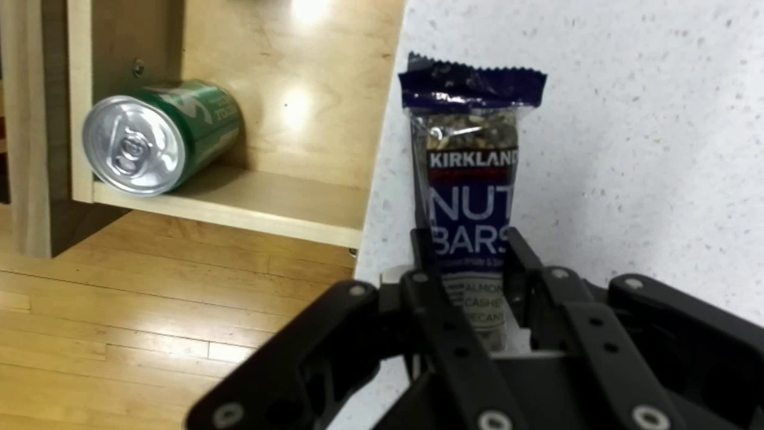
the nut bar located at (471, 143) ↔ the green Sprite can located at (208, 120) distance: 19 cm.
physical length of the green Sprite can located at (208, 120): 11 cm.
the green Sprite can located at (208, 120) grip opening: 6 cm.
camera-nearest of the green Sprite can located at (208, 120) and the nut bar located at (471, 143): The nut bar.
